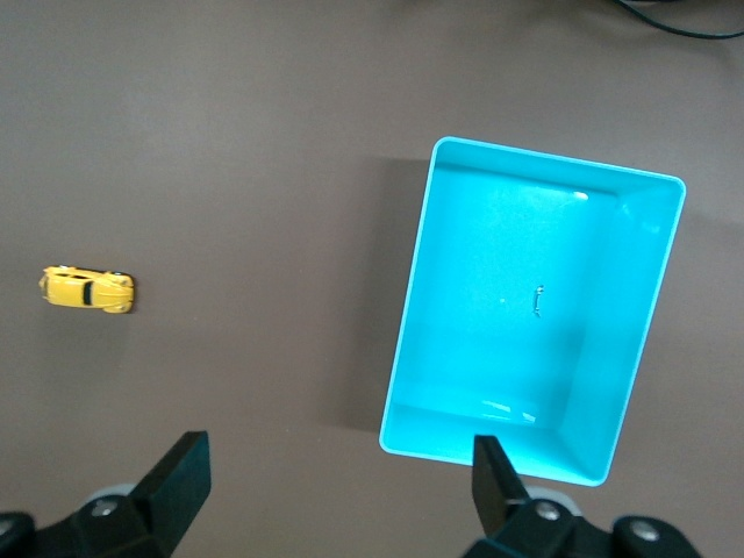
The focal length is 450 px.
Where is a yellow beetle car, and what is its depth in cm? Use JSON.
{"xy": [76, 287], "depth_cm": 49.4}
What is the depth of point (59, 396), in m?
0.57
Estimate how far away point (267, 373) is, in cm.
56.1
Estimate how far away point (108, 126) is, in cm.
52.1
